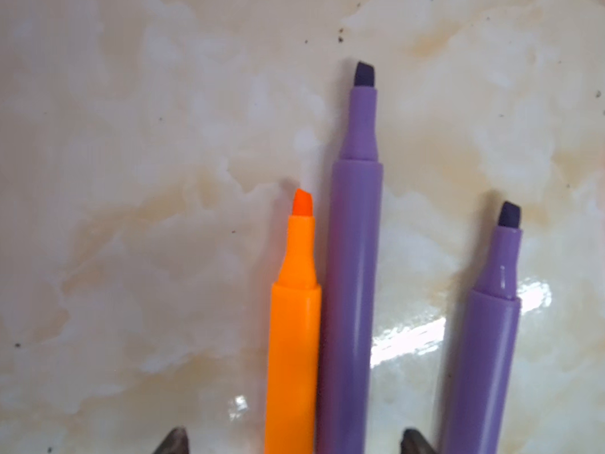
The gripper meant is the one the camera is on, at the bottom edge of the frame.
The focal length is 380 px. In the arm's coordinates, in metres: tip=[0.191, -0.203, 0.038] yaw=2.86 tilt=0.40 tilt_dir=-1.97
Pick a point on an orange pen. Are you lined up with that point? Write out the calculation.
Orange pen: pixel (296, 291)
Where the gripper would land: (291, 408)
Offset right in the image ≈ 0.002 m
Offset up in the image ≈ 0.034 m
Image right, in the arm's axes = (cos(yaw), sin(yaw)) = (cos(2.86), sin(2.86)) = (-0.961, 0.278)
Image up, in the arm's axes = (-sin(yaw), cos(yaw)) = (-0.278, -0.961)
Move = offset right * image right + offset up * image up = 0.002 * (-0.961, 0.278) + 0.034 * (-0.278, -0.961) = (-0.011, -0.032) m
Goal = tip + move = (0.191, -0.203) + (-0.011, -0.032) = (0.180, -0.235) m
Length of the move = sqrt((-0.011)^2 + (-0.032)^2) = 0.034 m
Lined up (within 0.02 m)? 0.034 >= 0.02, so no
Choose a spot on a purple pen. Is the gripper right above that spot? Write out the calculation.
Purple pen: pixel (357, 169)
Where the gripper would land: (291, 408)
Offset right in the image ≈ 0.018 m
Offset up in the image ≈ 0.066 m
Image right, in the arm's axes = (cos(yaw), sin(yaw)) = (cos(2.86), sin(2.86)) = (-0.961, 0.278)
Image up, in the arm's axes = (-sin(yaw), cos(yaw)) = (-0.278, -0.961)
Move = offset right * image right + offset up * image up = 0.018 * (-0.961, 0.278) + 0.066 * (-0.278, -0.961) = (-0.036, -0.058) m
Goal = tip + move = (0.191, -0.203) + (-0.036, -0.058) = (0.155, -0.261) m
Length of the move = sqrt((-0.036)^2 + (-0.058)^2) = 0.068 m
Lined up (within 0.02 m)? 0.068 >= 0.02, so no
